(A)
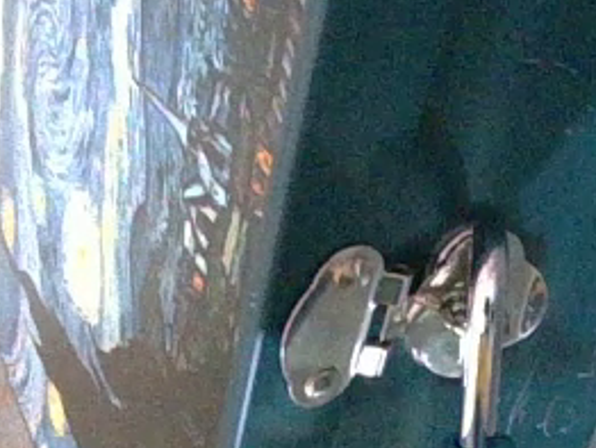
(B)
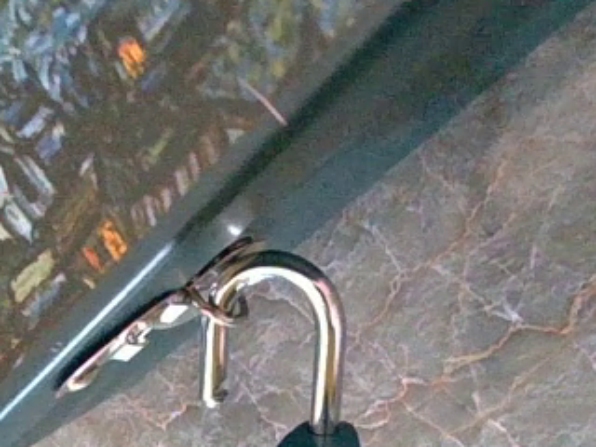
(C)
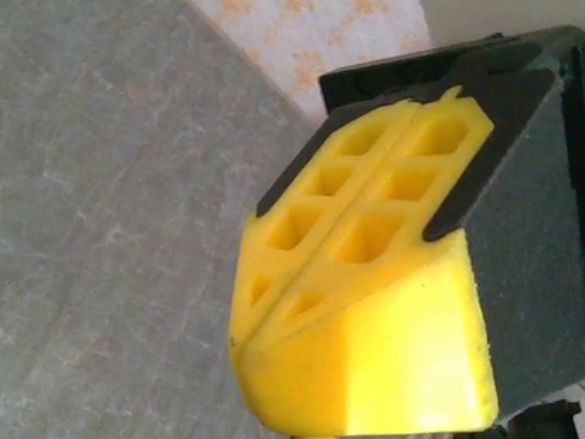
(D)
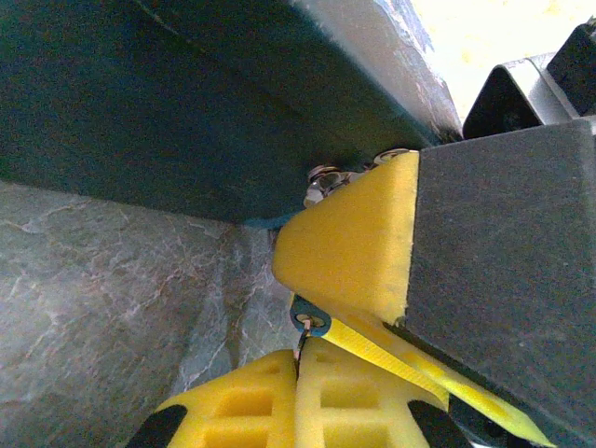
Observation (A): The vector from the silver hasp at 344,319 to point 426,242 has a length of 0.5 in.
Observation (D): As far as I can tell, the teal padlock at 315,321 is 4.2 in from the camera.
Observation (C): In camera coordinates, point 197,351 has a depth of 17.8 in.
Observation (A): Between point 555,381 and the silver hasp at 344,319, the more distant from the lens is point 555,381.
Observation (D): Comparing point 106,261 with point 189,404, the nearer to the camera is point 189,404.
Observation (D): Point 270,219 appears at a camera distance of 5.3 in.
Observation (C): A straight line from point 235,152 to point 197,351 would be 10.0 in long.
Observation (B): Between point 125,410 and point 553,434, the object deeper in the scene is point 125,410.
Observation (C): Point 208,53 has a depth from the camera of 27.8 in.
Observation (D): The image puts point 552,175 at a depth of 2.5 in.
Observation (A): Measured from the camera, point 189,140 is 4.5 in away.
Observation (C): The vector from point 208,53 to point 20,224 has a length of 14.4 in.
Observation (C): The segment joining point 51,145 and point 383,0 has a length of 16.5 in.
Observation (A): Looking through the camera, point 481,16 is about 3.6 in away.
